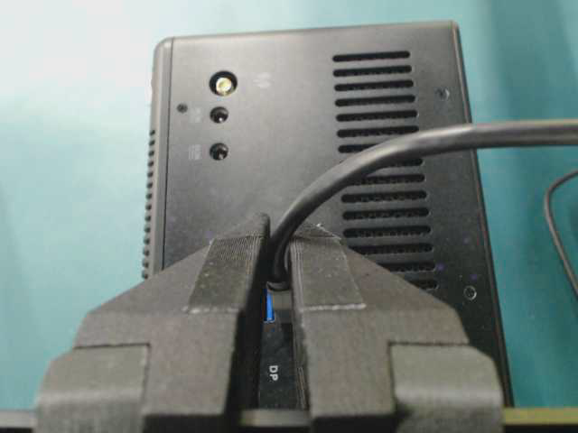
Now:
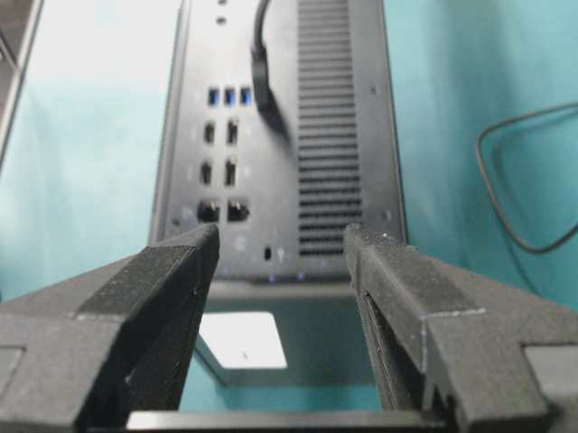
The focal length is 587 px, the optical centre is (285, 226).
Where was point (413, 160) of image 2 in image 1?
hidden
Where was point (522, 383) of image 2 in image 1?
on the gripper
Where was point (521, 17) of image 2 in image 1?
out of view
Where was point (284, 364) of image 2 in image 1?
out of view
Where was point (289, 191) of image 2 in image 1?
out of view
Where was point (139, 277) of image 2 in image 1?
on the gripper
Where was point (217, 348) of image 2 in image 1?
out of view
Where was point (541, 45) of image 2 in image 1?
out of view
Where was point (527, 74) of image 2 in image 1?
out of view
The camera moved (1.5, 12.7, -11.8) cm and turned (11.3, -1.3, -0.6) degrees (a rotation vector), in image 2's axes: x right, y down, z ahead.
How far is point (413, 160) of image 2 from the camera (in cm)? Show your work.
Match in image 1: hidden, so can't triangulate
Depth ~ 51.3 cm
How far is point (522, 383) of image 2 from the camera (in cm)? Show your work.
Match in image 1: it moves with the camera, so can't triangulate
Depth ~ 7.1 cm
